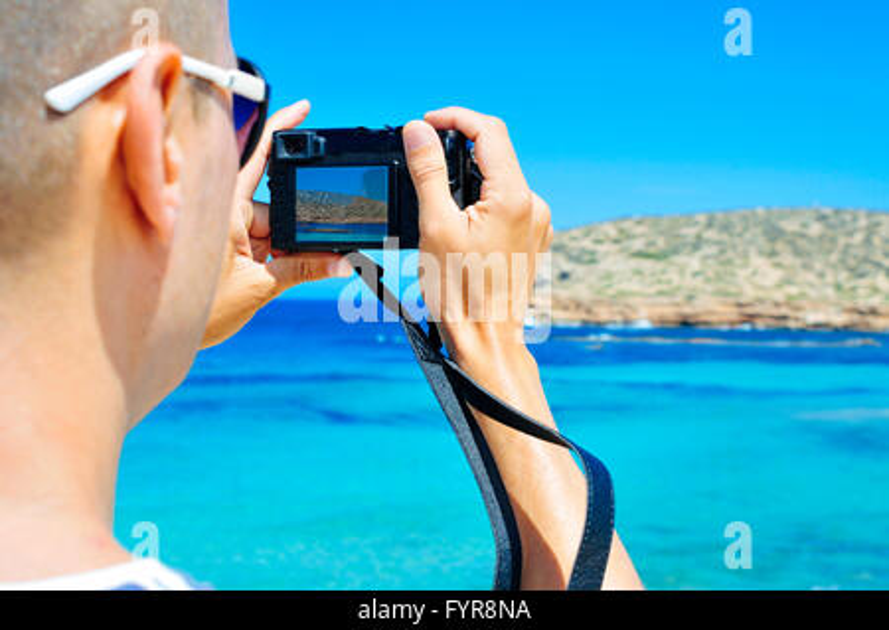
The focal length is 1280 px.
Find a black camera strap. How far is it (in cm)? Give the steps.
Position in the image: (483, 461)
Endpoints: (356, 255), (601, 583)
Size in pixels = √((601 − 356)² + (583 − 255)²) = 409 px
Physical size ≈ 21.2 cm
Depth = focal length × physical size / size in pixels = 1280 × 21.2 / 409 = 66.3 cm
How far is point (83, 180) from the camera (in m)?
0.525
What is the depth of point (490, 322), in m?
0.702
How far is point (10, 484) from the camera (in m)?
0.510
